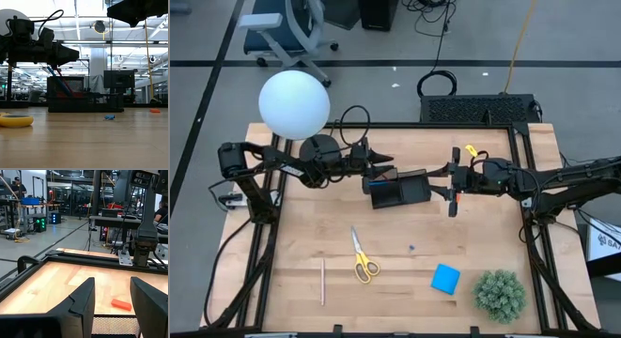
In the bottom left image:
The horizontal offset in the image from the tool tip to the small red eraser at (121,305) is 4 centimetres right.
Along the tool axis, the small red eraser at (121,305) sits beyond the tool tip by 21 centimetres.
